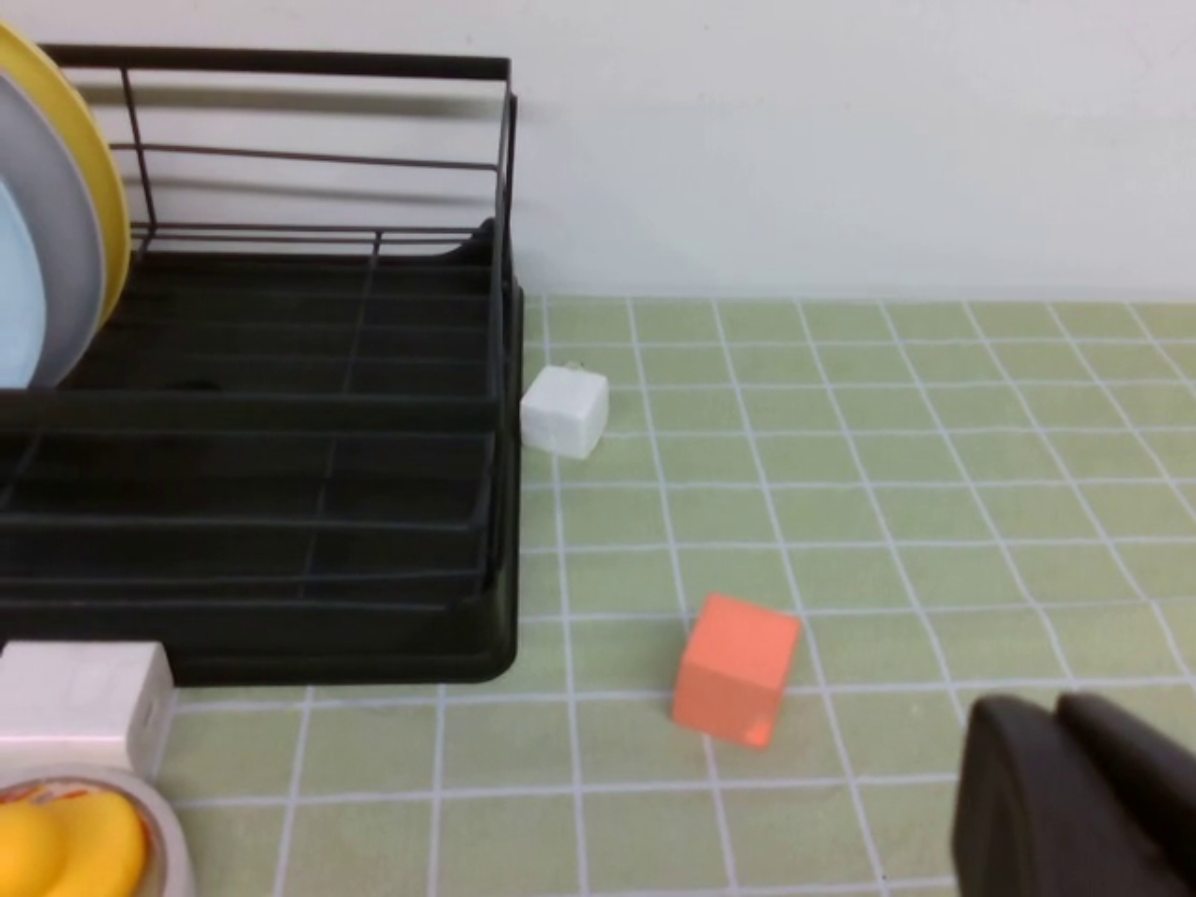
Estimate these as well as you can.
1. In this image, is the white cube located at [567, 402] narrower than 0.074 m? Return a boolean.
true
2. Does the orange block measure less than 0.09 m from side to side? Return a boolean.
true
3. For this image, determine the depth of the yellow plate.
0.466 m
